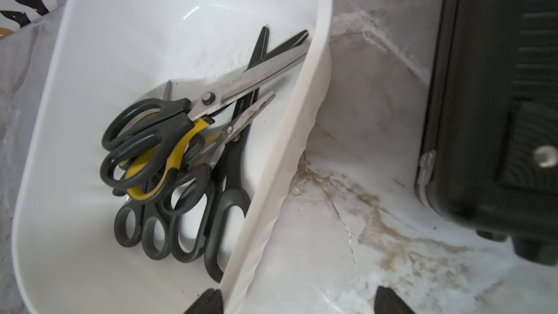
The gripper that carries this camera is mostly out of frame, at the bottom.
lateral correction for the flat black case @ 537,77: right
the flat black case @ 537,77 above/below tool axis (wrist cam): 8 cm up
distance from camera to the flat black case @ 537,77: 7 cm
